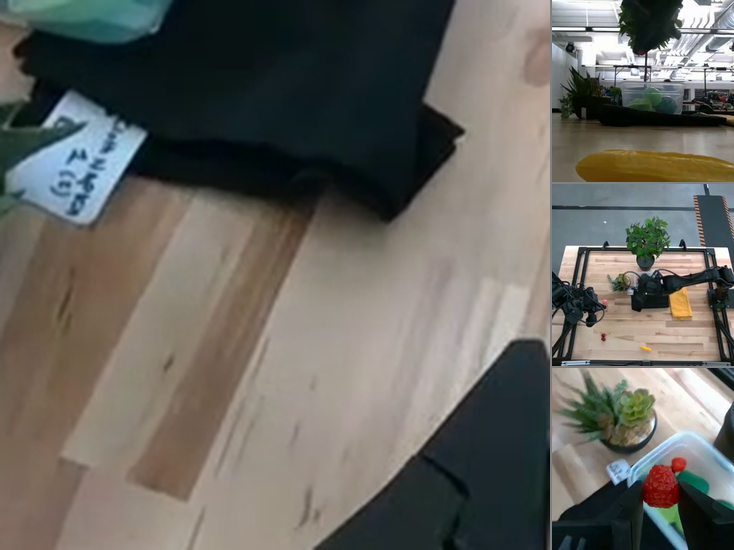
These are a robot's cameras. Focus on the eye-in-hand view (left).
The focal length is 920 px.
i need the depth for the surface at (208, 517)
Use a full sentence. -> The distance between the lens and the surface at (208, 517) is 31.5 centimetres.
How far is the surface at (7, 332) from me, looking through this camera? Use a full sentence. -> Measured from the camera, the surface at (7, 332) is 34.1 centimetres away.
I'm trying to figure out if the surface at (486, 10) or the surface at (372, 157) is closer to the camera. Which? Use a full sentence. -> Of the surface at (486, 10) and the surface at (372, 157), the lower depth value goes to the surface at (372, 157).
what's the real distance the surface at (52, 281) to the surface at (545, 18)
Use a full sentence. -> Taking depth into account, the surface at (52, 281) and the surface at (545, 18) are 23.2 centimetres apart.
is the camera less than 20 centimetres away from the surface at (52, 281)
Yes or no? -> No
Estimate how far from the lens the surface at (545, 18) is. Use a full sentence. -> Relative to the camera, the surface at (545, 18) sits at a depth of 39.3 centimetres.
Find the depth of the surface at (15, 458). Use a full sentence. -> The surface at (15, 458) appears at a camera distance of 32.4 centimetres.
